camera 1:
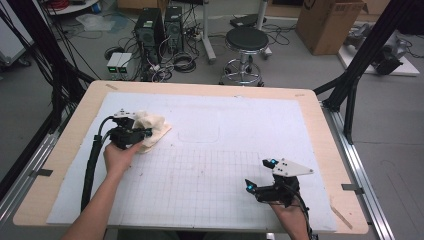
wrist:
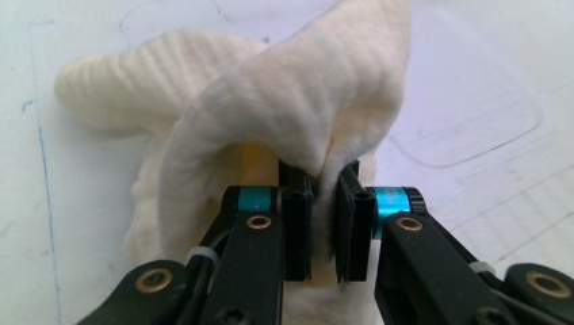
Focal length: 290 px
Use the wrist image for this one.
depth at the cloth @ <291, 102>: 83 mm
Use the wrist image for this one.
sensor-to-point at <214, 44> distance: 127 mm
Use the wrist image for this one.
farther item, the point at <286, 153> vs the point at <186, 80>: the point at <186, 80>
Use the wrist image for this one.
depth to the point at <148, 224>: 105 mm
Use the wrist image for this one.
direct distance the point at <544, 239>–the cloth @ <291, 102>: 184 mm
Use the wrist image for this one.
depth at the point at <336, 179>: 94 mm
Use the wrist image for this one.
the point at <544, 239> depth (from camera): 170 mm
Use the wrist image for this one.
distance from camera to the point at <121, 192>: 140 mm
